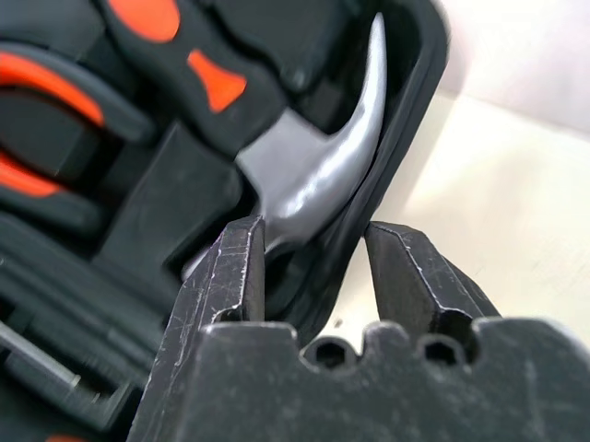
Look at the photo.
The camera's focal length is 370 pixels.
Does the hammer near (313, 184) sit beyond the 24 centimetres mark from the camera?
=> No.
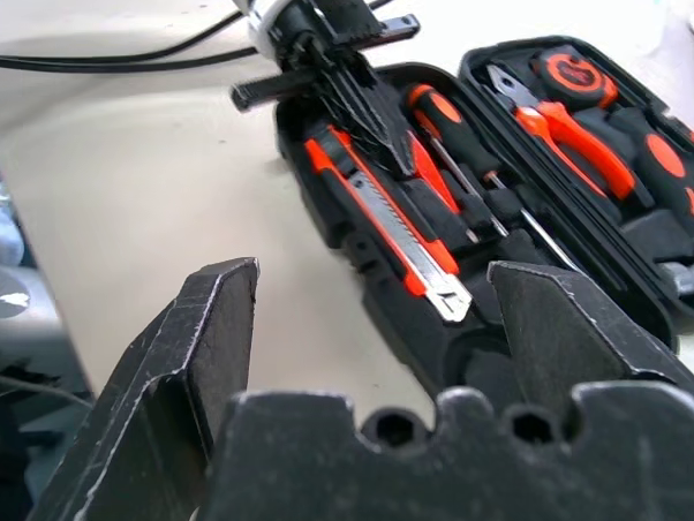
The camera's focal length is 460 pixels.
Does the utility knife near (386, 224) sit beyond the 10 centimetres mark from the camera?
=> Yes.
